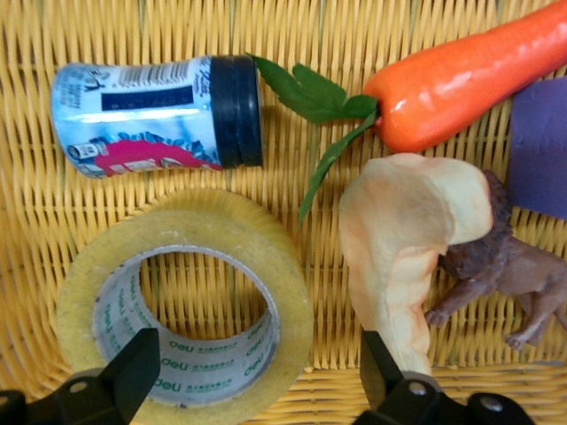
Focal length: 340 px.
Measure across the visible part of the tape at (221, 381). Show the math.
True span ~ 11.3 cm
Edges: (75, 370), (300, 266)
Apparent span = sqrt((300 - 75)**2 + (370 - 266)**2) = 248 px
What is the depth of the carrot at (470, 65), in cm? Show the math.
True span ~ 3.3 cm
Edges: (460, 39), (487, 110)
Apparent span = sqrt((487 - 460)**2 + (110 - 39)**2) = 76 px
Distance from the camera = focal length * true span / apparent span = 340 * 3.3 / 76 = 14.8 cm
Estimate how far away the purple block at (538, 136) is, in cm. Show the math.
True span ~ 6.1 cm
Edges: (538, 82), (538, 211)
Apparent span = 211 - 82 = 129 px
Distance from the camera = focal length * true span / apparent span = 340 * 6.1 / 129 = 16.1 cm
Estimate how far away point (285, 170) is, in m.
0.186
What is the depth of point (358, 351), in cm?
21.4
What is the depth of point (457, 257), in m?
0.169
